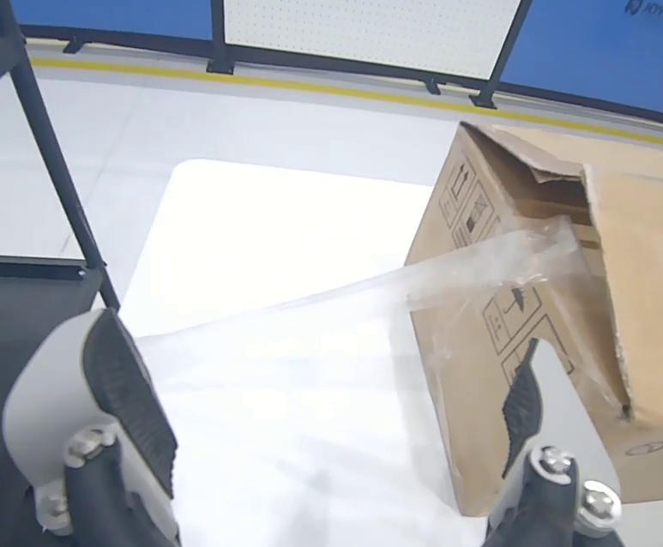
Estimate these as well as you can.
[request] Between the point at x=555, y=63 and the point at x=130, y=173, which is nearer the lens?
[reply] the point at x=130, y=173
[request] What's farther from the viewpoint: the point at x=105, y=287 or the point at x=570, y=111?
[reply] the point at x=570, y=111
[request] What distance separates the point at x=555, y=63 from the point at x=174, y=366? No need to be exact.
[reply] approximately 2761 millimetres
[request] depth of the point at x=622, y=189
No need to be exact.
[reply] approximately 195 millimetres
